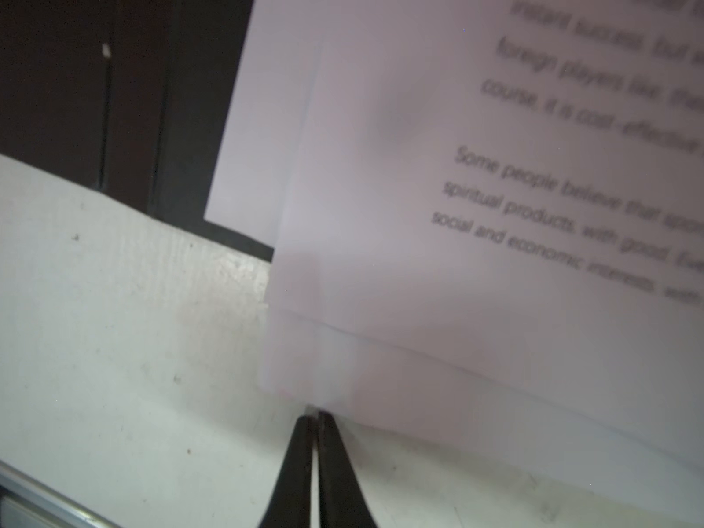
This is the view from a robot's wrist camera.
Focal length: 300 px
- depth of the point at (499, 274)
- 78 mm
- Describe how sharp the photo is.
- Somewhat blurry.
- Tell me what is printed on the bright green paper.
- The paper is white, not green.
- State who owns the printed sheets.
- I can't tell from the photo who owns the sheets.
